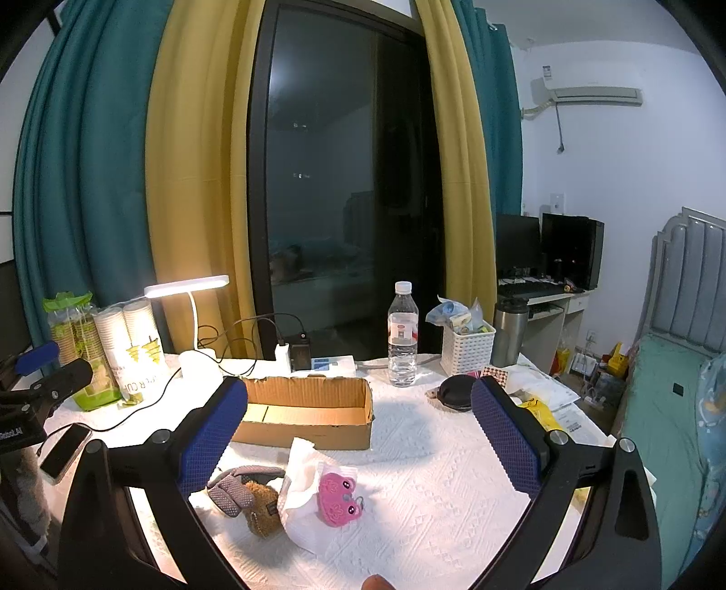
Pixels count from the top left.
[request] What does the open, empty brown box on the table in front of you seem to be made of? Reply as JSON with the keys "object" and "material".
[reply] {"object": "open brown box", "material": "cardboard"}
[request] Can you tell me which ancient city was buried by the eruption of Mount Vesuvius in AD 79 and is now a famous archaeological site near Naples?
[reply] Pompeii was buried by the eruption of Mount Vesuvius in AD 79.
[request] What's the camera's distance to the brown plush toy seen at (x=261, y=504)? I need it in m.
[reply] 0.256
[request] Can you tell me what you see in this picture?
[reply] A room with teal and yellow curtains around a dark window, where a table with a white cover holds a lit lamp, various containers and small soft items, with a computer desk and a bed off to the right.
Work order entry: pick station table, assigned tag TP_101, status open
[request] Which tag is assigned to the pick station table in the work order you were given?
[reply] The assigned tag is TP_101.
